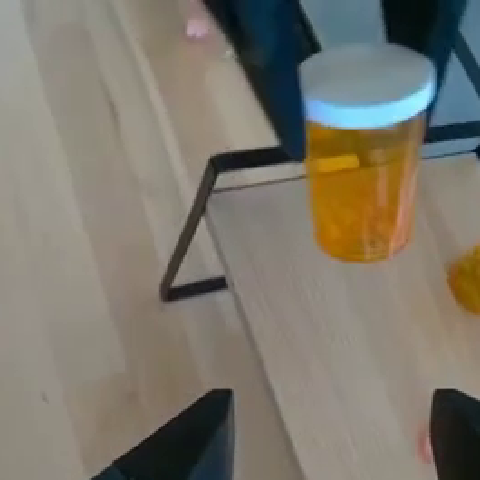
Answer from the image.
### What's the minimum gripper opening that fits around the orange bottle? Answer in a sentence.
From the image, the width of the orange bottle is estimated at 3.9cm.

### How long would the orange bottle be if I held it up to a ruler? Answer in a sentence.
The span of the orange bottle along its longest direction is 7.7cm.

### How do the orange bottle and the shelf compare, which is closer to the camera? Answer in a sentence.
Of the orange bottle and the shelf, the camera is closer to the orange bottle.

